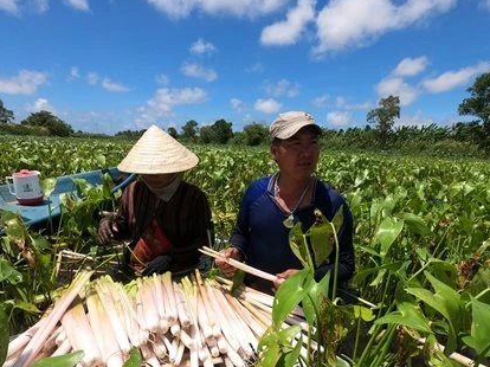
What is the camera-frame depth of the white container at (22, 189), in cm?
298.2
